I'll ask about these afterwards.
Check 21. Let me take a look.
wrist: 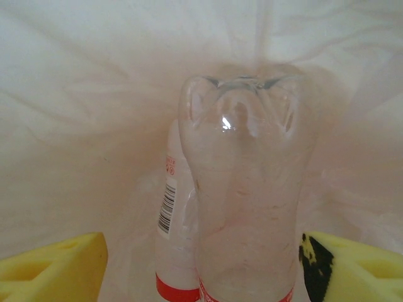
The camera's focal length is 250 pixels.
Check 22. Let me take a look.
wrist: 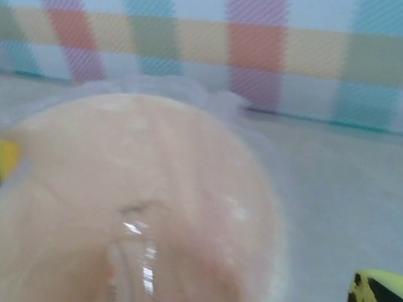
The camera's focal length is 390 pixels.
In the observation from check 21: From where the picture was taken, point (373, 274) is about 69 mm away.
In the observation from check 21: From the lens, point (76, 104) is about 266 mm away.
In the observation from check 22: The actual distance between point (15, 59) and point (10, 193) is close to 612 mm.
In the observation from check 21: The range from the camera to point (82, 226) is 259 mm.
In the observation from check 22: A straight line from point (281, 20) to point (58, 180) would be 396 mm long.
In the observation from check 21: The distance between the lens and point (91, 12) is 270 mm.
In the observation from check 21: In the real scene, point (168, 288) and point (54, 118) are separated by 208 mm, point to point.
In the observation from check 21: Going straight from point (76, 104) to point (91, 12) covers 103 mm.
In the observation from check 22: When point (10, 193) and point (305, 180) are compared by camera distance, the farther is point (305, 180).
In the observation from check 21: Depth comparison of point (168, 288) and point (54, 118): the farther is point (54, 118).
